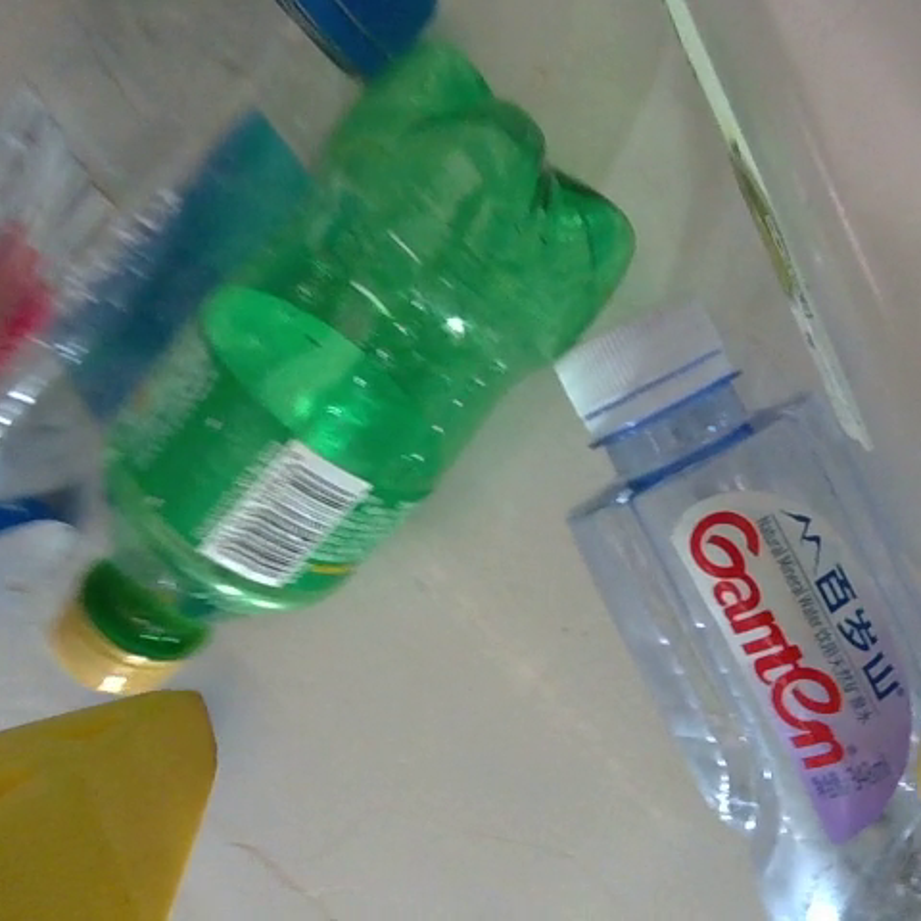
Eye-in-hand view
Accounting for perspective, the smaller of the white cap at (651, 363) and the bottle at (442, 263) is the white cap.
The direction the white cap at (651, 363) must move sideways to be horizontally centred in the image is left.
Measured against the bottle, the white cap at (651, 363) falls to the right in the image.
